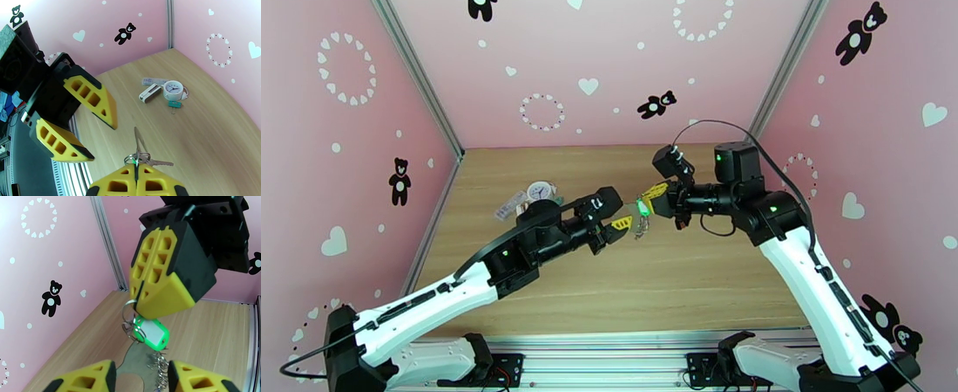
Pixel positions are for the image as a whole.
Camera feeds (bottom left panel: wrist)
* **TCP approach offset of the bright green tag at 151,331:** 4 cm
